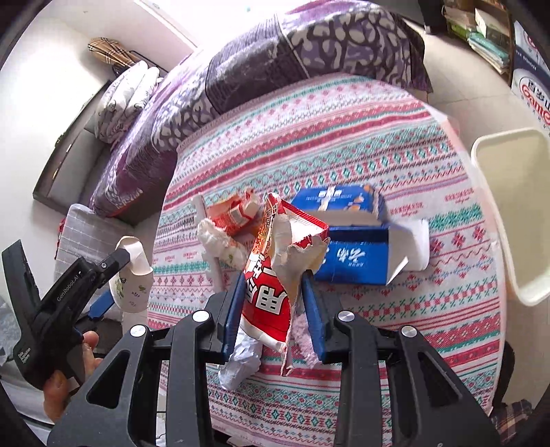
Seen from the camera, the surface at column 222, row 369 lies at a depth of 20.0 cm.
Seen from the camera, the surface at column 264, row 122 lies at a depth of 38.0 cm.
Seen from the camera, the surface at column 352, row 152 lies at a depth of 26.4 cm.
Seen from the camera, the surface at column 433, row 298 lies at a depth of 15.6 cm.
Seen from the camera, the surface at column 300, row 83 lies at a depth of 39.7 cm.
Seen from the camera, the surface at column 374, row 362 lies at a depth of 5.0 cm.
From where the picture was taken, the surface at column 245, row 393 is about 21.0 cm away.
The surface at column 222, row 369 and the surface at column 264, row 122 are 41.3 cm apart.
